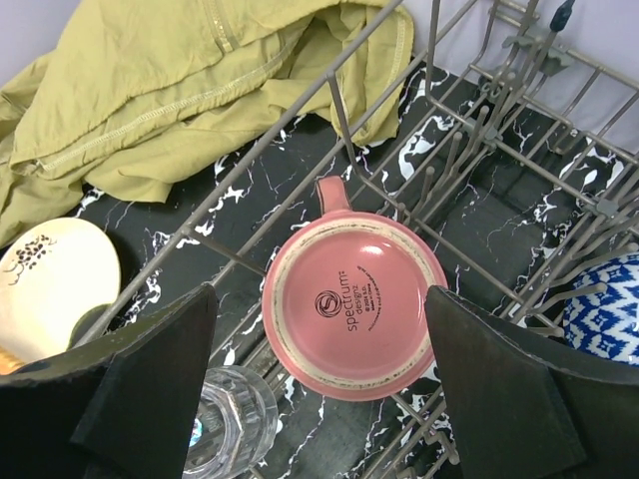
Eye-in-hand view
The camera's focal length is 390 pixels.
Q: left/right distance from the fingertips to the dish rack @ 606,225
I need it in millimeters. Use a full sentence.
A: The arm's lateral step to align the jaws with the dish rack @ 606,225 is 185 mm to the right.
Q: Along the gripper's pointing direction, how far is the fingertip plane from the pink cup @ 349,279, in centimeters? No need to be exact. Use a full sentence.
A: The forward offset of the pink cup @ 349,279 from the gripper's fingertips along the gripper's axis is 2 cm.
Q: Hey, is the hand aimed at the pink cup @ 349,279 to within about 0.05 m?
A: yes
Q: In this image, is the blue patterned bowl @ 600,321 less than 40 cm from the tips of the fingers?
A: yes
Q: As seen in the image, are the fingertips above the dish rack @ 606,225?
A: No.
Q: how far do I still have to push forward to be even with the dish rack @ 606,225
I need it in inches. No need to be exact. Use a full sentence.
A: Along where the gripper points, the separation between its tips and the dish rack @ 606,225 is 3 in.
